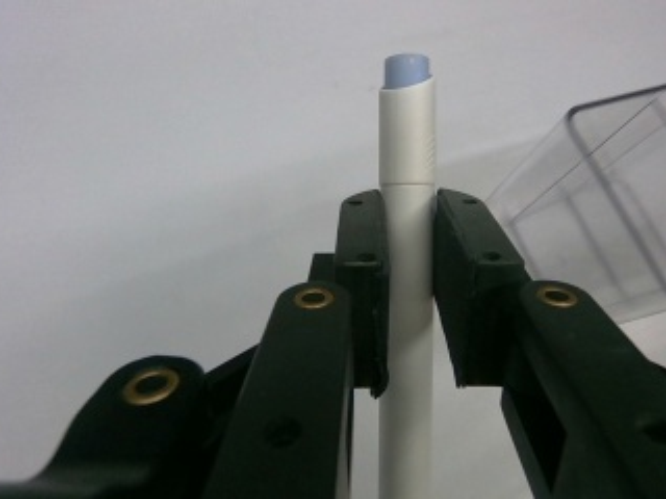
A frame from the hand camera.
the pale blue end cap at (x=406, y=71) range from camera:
9 centimeters
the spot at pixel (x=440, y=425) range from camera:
19 centimeters
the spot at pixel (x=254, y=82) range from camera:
24 centimeters
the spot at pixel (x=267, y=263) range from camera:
20 centimeters
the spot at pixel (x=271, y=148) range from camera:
22 centimeters
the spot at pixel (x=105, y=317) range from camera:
19 centimeters
